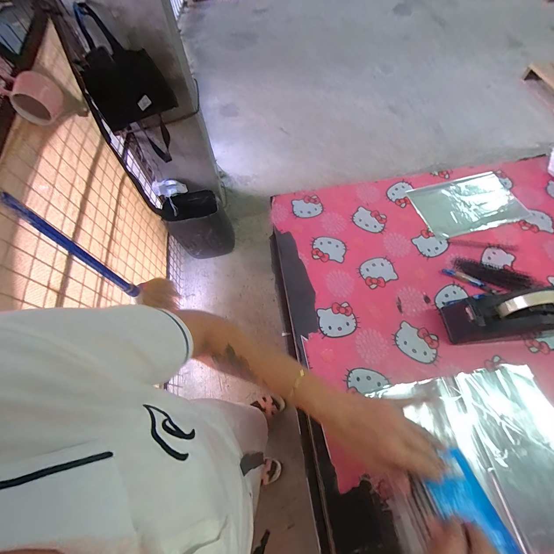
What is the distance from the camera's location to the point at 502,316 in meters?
0.509

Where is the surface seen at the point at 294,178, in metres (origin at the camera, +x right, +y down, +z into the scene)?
(0.141, -0.800, 2.252)

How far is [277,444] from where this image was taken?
4.203 ft

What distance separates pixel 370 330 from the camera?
0.577 m

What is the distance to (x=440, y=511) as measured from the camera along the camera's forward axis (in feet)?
1.023

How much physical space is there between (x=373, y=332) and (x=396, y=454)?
0.889 feet

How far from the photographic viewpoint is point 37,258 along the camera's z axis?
0.667 meters

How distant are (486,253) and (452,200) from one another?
17.1 centimetres

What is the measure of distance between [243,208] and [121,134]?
0.883 metres

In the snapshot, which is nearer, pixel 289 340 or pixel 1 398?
pixel 1 398

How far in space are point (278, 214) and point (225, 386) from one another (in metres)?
1.026

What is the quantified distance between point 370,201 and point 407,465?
60.5 cm

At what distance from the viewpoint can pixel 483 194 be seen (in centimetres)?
73.7

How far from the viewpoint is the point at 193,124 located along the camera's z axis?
1323mm

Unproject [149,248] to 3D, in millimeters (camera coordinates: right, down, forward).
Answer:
(-604, -134, 1313)

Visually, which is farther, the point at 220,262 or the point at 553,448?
the point at 220,262

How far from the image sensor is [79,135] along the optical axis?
87.8 centimetres

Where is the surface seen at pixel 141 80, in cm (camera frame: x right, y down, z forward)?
(-48.8, -70.7, 99.5)

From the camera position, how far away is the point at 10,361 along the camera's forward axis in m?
0.173

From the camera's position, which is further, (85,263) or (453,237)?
(85,263)

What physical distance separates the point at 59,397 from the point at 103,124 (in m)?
1.244

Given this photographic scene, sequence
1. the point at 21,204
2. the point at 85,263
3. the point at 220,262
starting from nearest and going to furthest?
1. the point at 21,204
2. the point at 85,263
3. the point at 220,262

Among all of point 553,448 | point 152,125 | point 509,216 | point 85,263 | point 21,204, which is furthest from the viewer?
point 152,125
